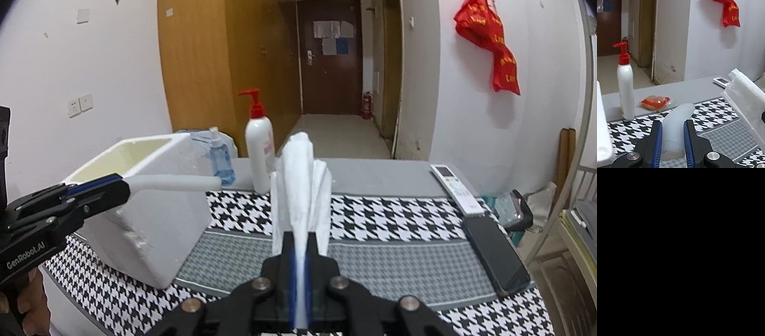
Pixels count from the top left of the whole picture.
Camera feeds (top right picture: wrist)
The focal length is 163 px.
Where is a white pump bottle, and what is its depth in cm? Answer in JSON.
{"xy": [625, 91], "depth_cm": 38.1}
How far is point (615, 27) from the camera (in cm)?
351.8
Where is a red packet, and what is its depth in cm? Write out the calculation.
Location: (655, 103)
Edges: (639, 103), (668, 103)
Size in the image = 668 − 639 = 29 px
Actual size ≈ 8.6 cm
Distance from the camera = focal length × actual size ÷ size in the image = 163 × 8.6 ÷ 29 = 48.3 cm
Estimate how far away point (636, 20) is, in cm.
291.5
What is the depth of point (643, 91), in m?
0.571
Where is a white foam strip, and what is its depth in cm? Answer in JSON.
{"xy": [676, 131], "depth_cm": 11.9}
